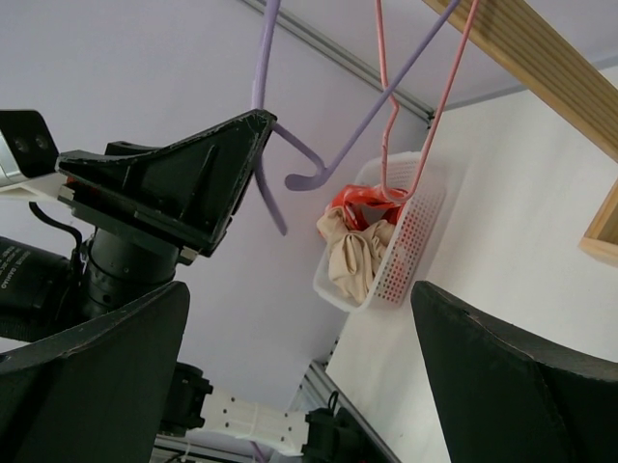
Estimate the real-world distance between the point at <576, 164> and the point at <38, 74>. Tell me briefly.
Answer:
About 96.0cm, straight-line.
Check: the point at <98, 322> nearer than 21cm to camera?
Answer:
yes
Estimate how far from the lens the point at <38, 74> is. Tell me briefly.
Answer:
Depth: 72.3cm.
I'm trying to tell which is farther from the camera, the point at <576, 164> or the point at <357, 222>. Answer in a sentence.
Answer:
The more distant is the point at <357, 222>.
